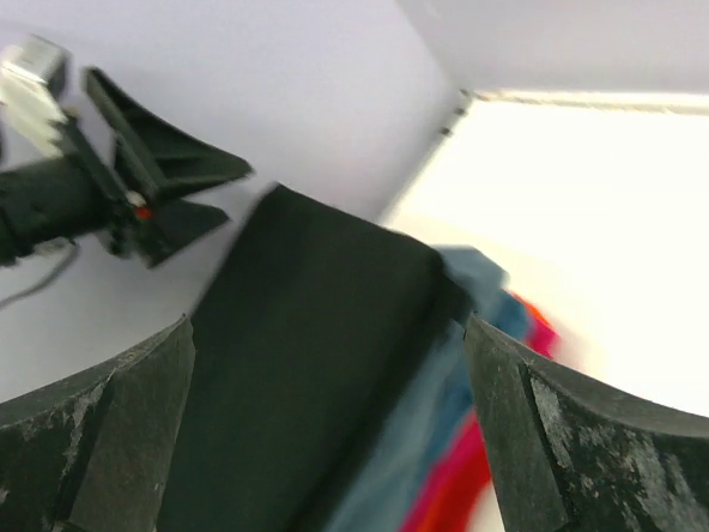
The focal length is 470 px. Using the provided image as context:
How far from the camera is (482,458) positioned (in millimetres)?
283

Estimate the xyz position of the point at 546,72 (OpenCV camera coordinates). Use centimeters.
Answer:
(17.8, -18.0, 43.8)

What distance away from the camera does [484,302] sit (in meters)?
0.249

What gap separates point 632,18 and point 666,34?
25 mm

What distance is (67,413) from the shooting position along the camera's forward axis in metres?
0.081

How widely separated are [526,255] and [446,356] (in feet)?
0.556

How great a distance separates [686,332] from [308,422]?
0.739 ft

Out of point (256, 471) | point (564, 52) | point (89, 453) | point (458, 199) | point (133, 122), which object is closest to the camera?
point (89, 453)

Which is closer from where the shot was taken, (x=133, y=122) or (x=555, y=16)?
(x=133, y=122)

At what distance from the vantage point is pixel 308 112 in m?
0.487

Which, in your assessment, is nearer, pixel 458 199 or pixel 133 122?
pixel 133 122

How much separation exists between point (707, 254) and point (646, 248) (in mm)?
34

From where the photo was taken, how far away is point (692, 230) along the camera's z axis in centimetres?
30.3

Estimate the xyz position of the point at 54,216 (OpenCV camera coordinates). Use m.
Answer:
(-0.187, -0.031, 0.288)

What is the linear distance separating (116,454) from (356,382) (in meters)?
0.156

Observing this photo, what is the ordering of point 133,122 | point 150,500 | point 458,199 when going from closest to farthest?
point 150,500 < point 133,122 < point 458,199

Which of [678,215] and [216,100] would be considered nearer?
[678,215]

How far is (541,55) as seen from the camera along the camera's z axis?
424 millimetres

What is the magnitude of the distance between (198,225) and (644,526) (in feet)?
1.257

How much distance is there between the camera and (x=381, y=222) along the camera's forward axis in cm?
58.2

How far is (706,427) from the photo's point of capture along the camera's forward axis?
0.217ft

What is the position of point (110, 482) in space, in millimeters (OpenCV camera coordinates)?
(-50, 45, 95)

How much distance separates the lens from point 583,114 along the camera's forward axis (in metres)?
0.411
